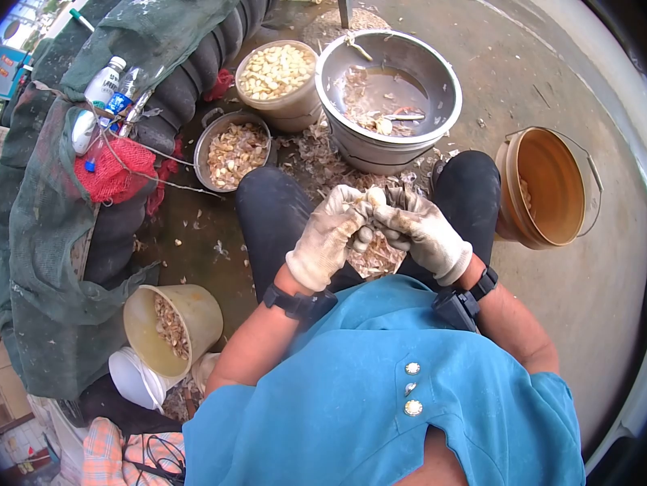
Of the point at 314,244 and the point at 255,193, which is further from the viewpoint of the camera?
the point at 255,193

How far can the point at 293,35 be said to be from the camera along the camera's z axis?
0.84 m

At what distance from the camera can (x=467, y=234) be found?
0.36 meters

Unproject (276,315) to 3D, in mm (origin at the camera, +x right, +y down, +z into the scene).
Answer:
(-59, 91, 301)

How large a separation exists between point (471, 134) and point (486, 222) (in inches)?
25.39

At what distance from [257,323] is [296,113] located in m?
0.64

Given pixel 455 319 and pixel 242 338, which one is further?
pixel 242 338

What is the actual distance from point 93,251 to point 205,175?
0.45 m

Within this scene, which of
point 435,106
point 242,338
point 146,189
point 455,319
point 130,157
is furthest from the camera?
point 146,189

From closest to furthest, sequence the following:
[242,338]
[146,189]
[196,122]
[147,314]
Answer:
[242,338]
[146,189]
[147,314]
[196,122]

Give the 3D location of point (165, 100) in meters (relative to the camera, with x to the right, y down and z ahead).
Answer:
(-0.393, -0.368, 0.457)

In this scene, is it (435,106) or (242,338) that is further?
(435,106)

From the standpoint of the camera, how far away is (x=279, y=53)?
59.8cm

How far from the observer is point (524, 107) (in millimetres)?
725

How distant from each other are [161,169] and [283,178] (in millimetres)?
707

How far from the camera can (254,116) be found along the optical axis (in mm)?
698

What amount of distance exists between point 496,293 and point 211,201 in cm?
92.2

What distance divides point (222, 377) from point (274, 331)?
102 mm

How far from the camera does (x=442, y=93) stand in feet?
1.49

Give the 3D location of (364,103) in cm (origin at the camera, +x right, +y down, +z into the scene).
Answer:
(10.1, -33.2, 52.0)

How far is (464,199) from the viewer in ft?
1.19

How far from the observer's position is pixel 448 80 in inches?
16.29

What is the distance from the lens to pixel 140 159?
365 mm
